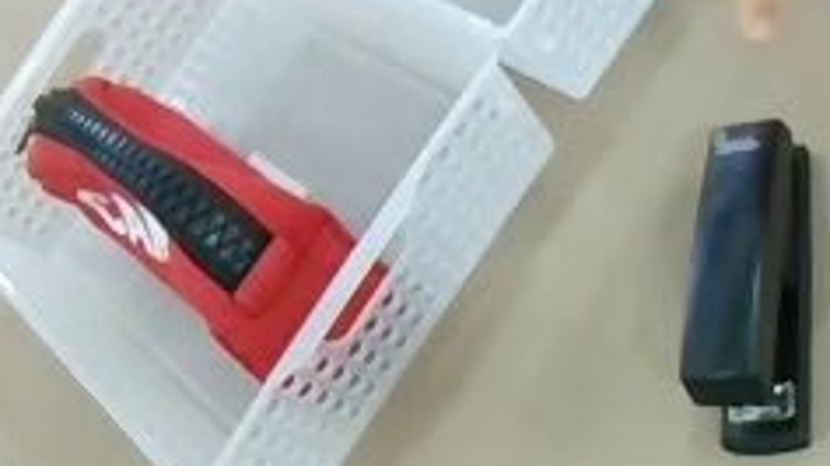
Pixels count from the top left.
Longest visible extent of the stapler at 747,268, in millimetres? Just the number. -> 119
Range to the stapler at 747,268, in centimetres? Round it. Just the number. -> 43
